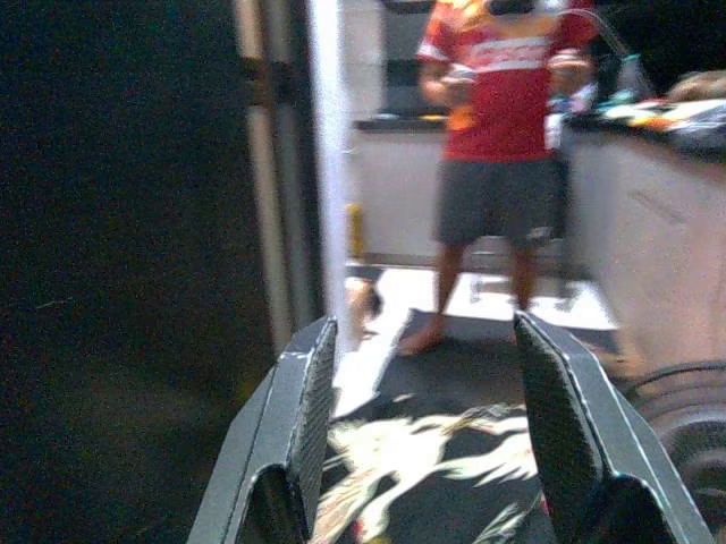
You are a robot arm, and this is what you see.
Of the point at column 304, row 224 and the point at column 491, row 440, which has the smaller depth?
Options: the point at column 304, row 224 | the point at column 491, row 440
the point at column 491, row 440
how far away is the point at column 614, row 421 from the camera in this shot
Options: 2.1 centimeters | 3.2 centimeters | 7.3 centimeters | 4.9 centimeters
7.3 centimeters
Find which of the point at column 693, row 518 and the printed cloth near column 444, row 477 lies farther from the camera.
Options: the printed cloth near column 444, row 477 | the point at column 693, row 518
the printed cloth near column 444, row 477
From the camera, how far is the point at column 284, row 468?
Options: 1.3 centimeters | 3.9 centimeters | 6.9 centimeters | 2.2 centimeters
6.9 centimeters
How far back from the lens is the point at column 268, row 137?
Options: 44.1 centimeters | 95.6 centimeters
95.6 centimeters
